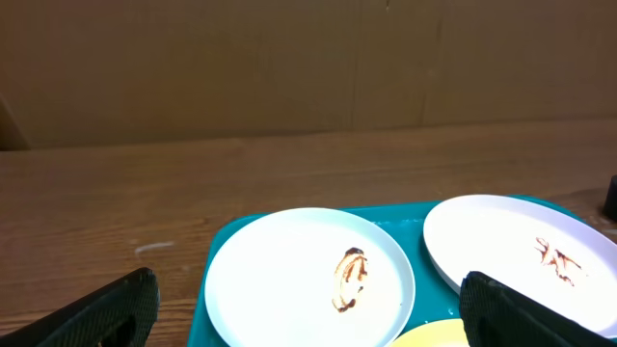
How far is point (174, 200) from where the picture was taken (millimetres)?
432
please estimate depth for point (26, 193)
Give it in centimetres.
45.5
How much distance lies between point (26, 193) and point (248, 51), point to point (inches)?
15.8
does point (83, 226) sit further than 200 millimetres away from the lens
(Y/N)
Y
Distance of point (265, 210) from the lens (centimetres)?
41.1
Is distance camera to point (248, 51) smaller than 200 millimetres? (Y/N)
N
